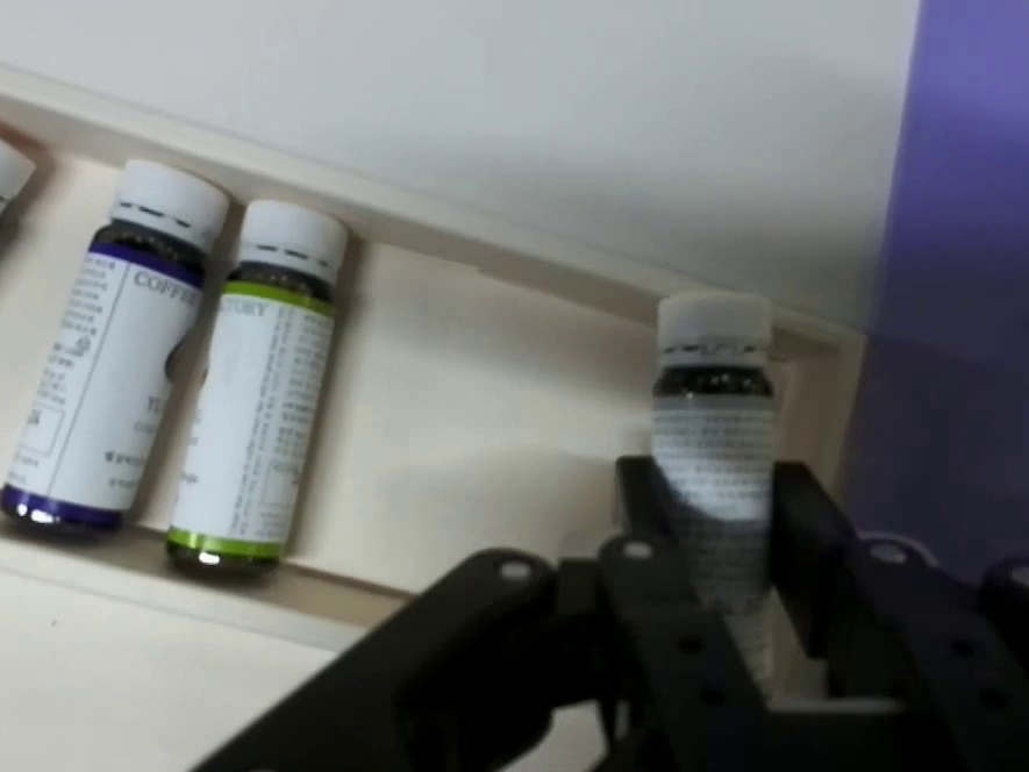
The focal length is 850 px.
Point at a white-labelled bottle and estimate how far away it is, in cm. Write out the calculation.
Position in the image: (716, 436)
Endpoints: (668, 485), (771, 489)
Size in pixels = √((771 - 668)² + (489 - 485)²) = 103 px
Real size ≈ 1.9 cm
Distance = focal length × real size / size in pixels = 850 × 1.9 / 103 = 15.7 cm
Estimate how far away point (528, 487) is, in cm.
20.4
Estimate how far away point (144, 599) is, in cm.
17.5
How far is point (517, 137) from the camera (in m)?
0.208
